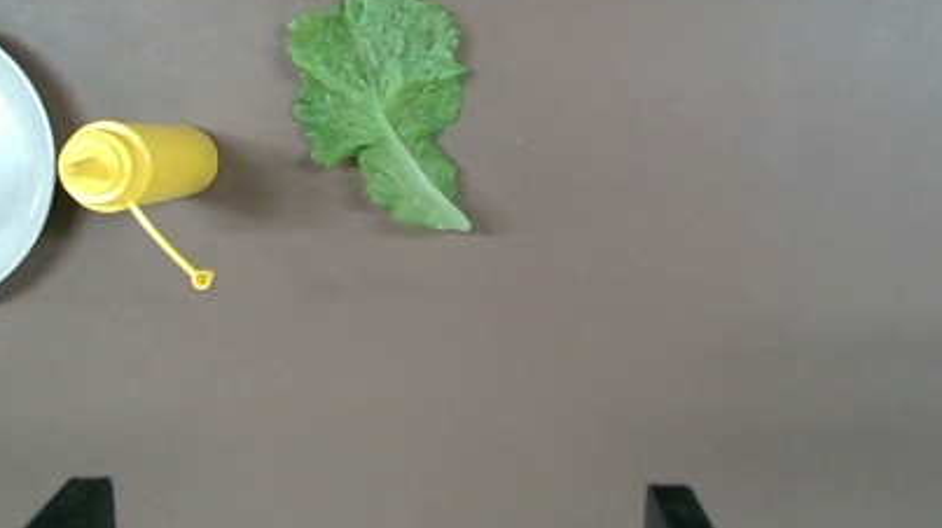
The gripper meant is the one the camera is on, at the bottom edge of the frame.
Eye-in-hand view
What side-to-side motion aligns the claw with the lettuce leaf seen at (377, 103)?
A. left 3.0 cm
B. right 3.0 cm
A.
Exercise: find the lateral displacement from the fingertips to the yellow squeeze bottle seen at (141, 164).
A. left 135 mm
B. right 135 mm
A.
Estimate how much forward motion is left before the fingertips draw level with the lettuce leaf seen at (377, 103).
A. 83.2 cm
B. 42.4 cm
B.
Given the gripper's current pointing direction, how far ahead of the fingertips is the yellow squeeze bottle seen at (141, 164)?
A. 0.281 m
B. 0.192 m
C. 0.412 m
A.
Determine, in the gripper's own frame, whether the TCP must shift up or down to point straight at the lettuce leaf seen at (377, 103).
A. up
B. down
A.
